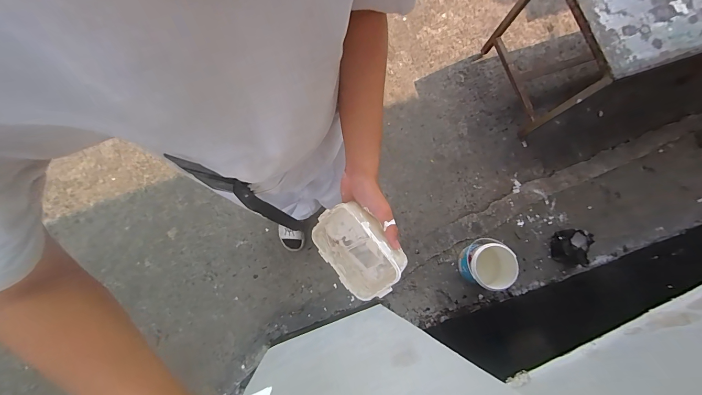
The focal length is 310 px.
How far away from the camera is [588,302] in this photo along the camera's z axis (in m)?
1.26

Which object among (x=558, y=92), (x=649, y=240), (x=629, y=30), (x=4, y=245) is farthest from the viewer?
(x=558, y=92)

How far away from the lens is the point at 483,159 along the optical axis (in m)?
1.54

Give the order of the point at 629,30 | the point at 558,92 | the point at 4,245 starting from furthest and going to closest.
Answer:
the point at 558,92, the point at 629,30, the point at 4,245

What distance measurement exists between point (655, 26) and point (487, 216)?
2.912ft

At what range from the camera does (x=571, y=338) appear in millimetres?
1206

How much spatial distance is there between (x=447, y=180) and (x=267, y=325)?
110.1 centimetres

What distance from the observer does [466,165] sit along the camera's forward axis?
5.007 feet

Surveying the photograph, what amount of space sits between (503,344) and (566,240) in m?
0.55

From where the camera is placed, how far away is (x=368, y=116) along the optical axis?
455 mm

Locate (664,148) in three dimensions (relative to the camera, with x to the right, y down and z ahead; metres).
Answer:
(1.589, -0.249, 1.564)

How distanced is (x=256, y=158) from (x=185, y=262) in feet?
4.45

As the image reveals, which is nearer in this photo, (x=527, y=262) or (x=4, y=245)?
(x=4, y=245)

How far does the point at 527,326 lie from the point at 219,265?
54.69 inches

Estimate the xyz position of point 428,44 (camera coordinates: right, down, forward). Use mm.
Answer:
(413, -811, 1637)

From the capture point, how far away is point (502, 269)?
126.1 cm

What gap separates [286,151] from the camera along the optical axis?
1.235 ft

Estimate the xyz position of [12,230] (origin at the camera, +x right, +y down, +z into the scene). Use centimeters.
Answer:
(-27.0, 2.6, 24.6)

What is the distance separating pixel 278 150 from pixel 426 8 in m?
1.69

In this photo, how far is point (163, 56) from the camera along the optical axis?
193 millimetres

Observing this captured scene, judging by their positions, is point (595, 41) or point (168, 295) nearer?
point (595, 41)

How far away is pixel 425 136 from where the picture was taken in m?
1.56

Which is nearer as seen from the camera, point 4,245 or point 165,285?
point 4,245
